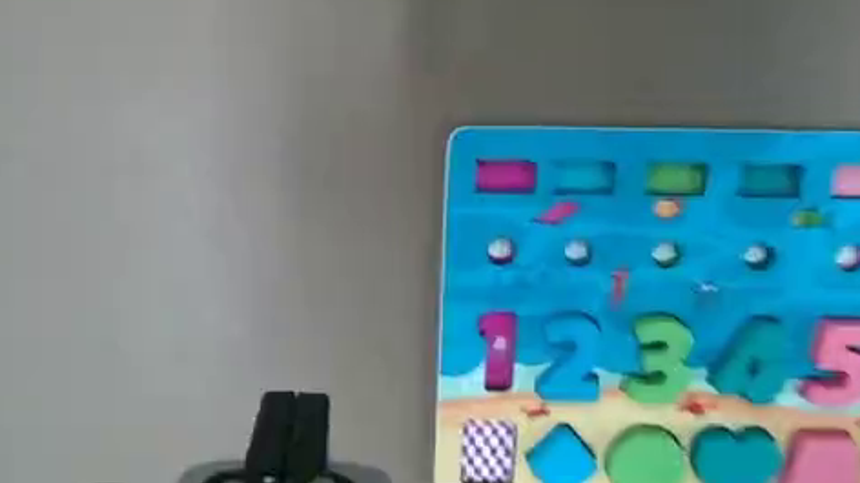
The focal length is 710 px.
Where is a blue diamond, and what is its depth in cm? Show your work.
Position in the image: (562, 460)
Opposite edges: (541, 439), (583, 481)
Size in pixels = √((583 - 541)² + (481 - 439)²) = 59 px
Physical size ≈ 2.8 cm
Depth = focal length · physical size / size in pixels = 710 · 2.8 / 59 = 33.7 cm
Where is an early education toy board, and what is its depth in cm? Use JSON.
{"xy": [680, 308], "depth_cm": 30.7}
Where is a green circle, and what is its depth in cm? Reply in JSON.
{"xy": [647, 456], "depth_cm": 31.8}
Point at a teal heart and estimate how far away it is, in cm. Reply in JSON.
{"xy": [737, 463], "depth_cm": 31.7}
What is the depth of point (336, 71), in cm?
29.5
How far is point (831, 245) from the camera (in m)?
0.299
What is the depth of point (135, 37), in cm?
29.5
